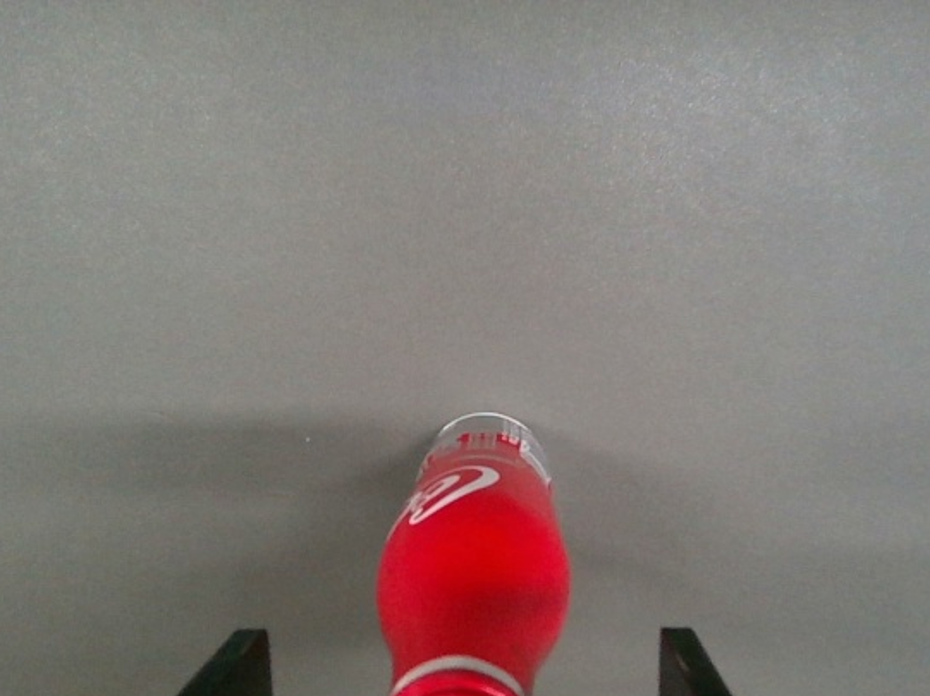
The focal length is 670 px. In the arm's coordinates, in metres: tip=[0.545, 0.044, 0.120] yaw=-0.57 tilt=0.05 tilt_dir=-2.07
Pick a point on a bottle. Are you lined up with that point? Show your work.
Bottle: pixel (471, 576)
Going straight down, the gripper lands at: (457, 640)
Offset right in the image ≈ 0.004 m
Offset up in the image ≈ 0.014 m
Image right, in the arm's axes = (cos(yaw), sin(yaw)) = (cos(-0.57), sin(-0.57)) = (0.842, -0.540)
Image up, in the arm's axes = (-sin(yaw), cos(yaw)) = (0.540, 0.842)
Move = offset right · image right + offset up · image up = 0.004 · (0.842, -0.540) + 0.014 · (0.540, 0.842) = (0.011, 0.010) m
Goal = tip + move = (0.545, 0.044) + (0.011, 0.010) = (0.556, 0.054) m
Distance to move = √(0.011² + 0.010²) = 0.015 m
Lined up (within 0.02 m)? 0.015 < 0.02, so yes
